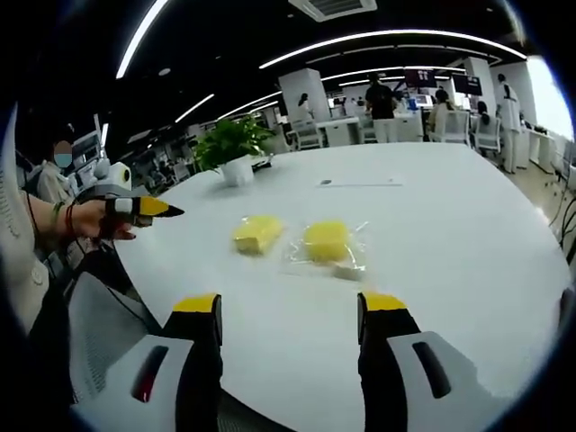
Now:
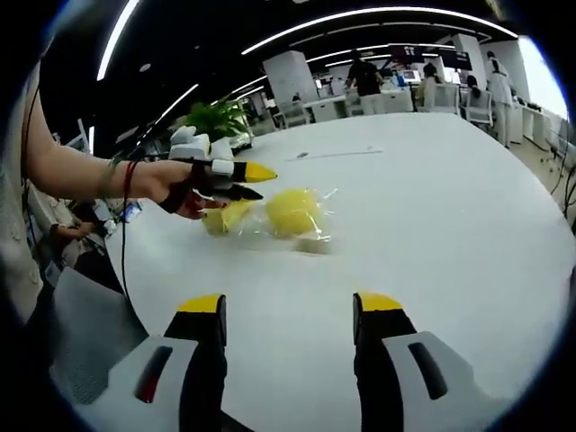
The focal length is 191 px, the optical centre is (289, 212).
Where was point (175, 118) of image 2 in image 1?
[188, 126]
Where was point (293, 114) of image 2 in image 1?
[306, 133]
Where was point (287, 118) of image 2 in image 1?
[300, 136]
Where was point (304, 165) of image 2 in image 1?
[329, 193]
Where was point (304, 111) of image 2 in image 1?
[317, 131]
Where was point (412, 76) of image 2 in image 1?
[424, 101]
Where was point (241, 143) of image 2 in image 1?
[260, 161]
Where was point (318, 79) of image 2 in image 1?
[331, 98]
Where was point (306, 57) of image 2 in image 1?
[321, 75]
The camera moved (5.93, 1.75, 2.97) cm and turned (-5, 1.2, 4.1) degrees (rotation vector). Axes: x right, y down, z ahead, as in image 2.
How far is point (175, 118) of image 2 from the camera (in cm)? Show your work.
Match in image 1: (188, 126)
Lens distortion: too large to triangulate
Depth ≈ 480.7 cm
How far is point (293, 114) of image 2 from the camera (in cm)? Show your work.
Match in image 1: (306, 133)
Lens distortion: too large to triangulate
Depth ≈ 311.5 cm
